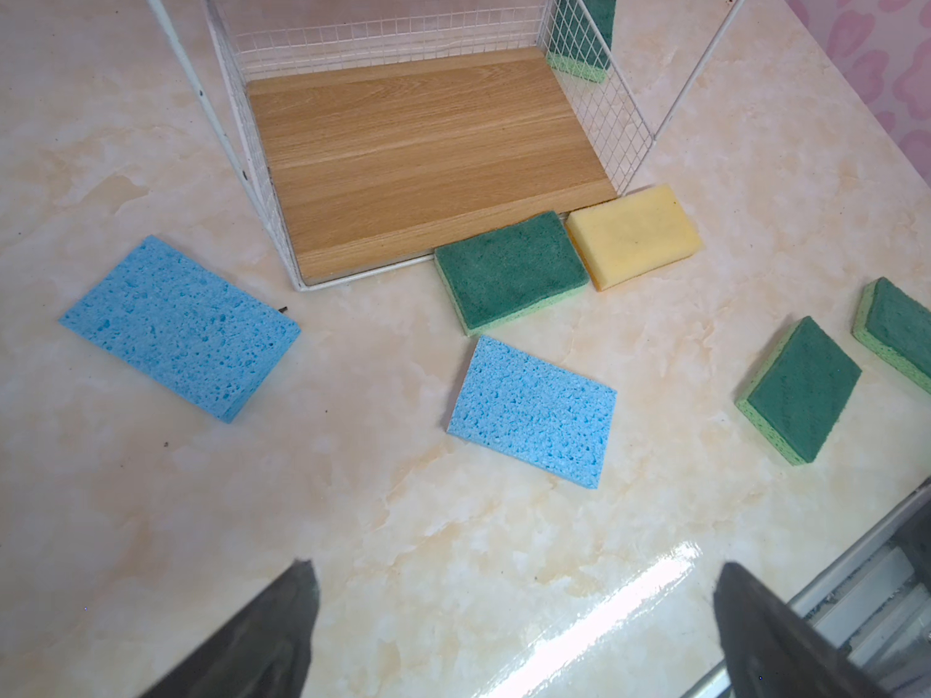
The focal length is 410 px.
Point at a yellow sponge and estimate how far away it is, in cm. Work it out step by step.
Pixel: (636, 233)
Edge pixels: (620, 198), (649, 270)
Size in the image = sqrt((649 - 620)^2 + (270 - 198)^2) = 78 px
Real size ≈ 7.0 cm
Distance = focal length * real size / size in the image = 410 * 7.0 / 78 = 36.8 cm
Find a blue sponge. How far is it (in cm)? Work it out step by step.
Pixel: (164, 312)
Edge pixels: (104, 278), (265, 375)
Size in the image = sqrt((265 - 104)^2 + (375 - 278)^2) = 188 px
Real size ≈ 12.3 cm
Distance = focal length * real size / size in the image = 410 * 12.3 / 188 = 26.8 cm
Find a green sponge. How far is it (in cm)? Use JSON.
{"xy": [899, 330], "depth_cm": 41.2}
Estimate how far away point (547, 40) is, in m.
0.45
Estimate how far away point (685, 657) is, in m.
0.29
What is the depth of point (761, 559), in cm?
32.7
